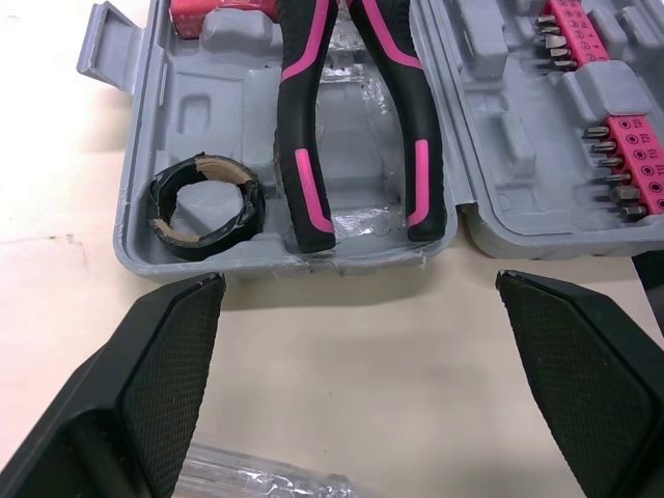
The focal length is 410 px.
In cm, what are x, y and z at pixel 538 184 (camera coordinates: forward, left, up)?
(16.2, -8.4, 2.6)

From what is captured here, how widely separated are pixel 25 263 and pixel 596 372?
196 millimetres

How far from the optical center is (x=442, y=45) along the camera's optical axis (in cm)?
18.7

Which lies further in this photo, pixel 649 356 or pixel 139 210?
pixel 139 210

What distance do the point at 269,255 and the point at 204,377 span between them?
58 millimetres

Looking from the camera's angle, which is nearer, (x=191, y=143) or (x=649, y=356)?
(x=649, y=356)

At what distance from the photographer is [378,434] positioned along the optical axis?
136 millimetres

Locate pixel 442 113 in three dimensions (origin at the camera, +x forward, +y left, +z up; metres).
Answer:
(0.171, -0.048, 0.057)

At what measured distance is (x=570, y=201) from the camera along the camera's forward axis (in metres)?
0.161

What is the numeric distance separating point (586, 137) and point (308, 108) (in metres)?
0.126

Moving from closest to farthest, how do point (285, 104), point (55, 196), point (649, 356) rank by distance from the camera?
point (649, 356)
point (285, 104)
point (55, 196)

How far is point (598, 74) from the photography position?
17.5 cm

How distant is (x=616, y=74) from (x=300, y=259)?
0.163m

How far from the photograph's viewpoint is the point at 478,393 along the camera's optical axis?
139 mm

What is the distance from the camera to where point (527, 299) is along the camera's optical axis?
9.0cm

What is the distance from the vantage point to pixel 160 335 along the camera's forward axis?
2.64 inches

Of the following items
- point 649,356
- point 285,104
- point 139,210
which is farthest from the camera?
point 139,210

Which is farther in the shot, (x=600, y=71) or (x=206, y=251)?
(x=600, y=71)

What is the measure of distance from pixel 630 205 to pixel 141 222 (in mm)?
190

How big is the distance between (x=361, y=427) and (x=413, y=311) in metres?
0.045

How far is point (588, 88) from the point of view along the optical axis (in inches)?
6.91

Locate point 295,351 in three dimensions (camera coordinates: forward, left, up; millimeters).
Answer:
(147, 12, -37)

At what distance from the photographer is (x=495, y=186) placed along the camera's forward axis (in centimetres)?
15.1
